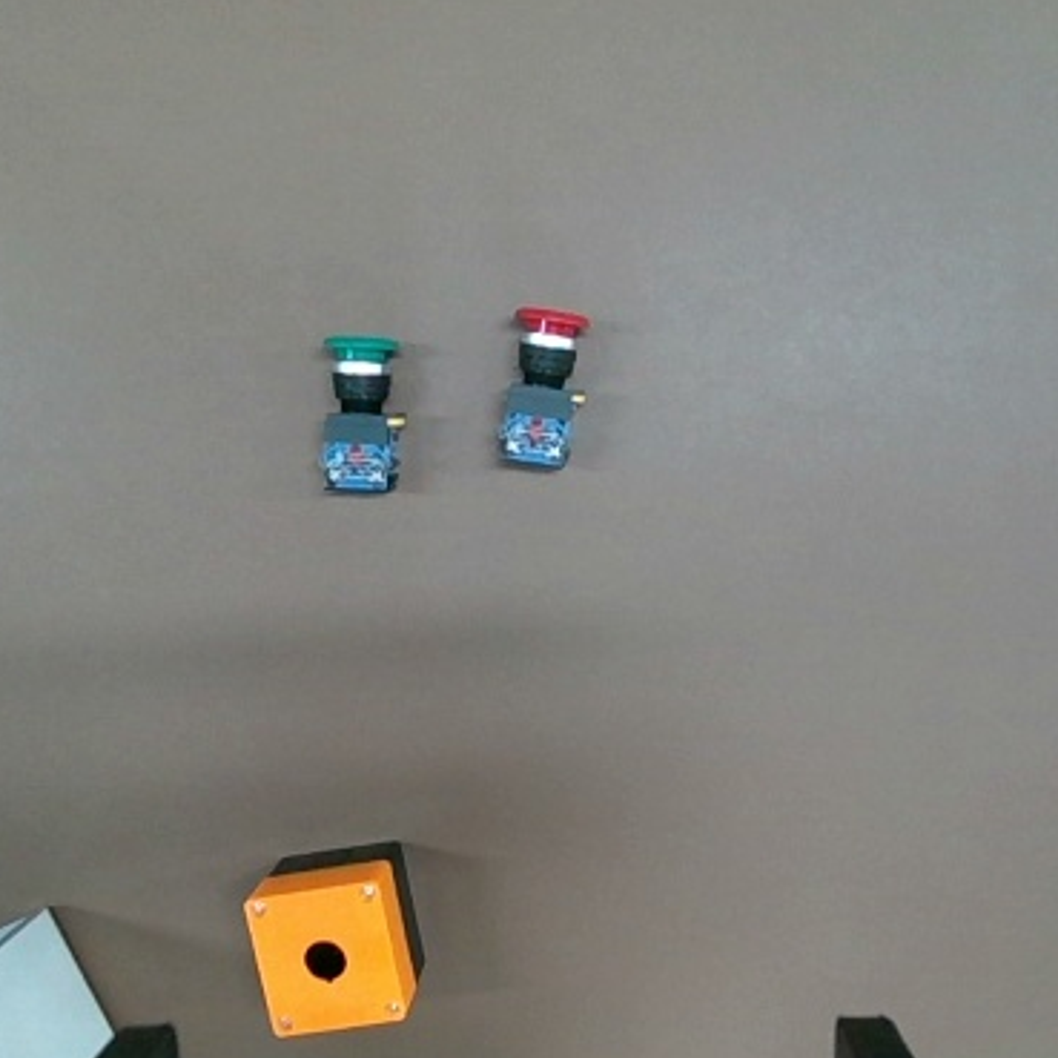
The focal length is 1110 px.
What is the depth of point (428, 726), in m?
0.620
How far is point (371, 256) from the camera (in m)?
0.578
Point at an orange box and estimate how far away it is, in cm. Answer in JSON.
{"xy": [331, 918], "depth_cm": 57.6}
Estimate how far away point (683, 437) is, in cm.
58.8
